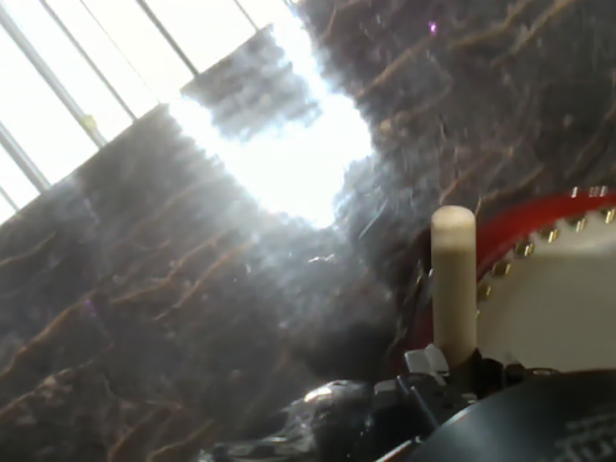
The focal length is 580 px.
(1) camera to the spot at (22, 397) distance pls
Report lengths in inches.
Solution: Approx. 14.5 inches.
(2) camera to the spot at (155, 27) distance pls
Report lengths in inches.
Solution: Approx. 14.2 inches.
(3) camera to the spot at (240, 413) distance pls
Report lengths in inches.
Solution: Approx. 14.2 inches.
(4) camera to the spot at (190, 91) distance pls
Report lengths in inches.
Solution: Approx. 14.1 inches.
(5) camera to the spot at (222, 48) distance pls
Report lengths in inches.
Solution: Approx. 14.1 inches.
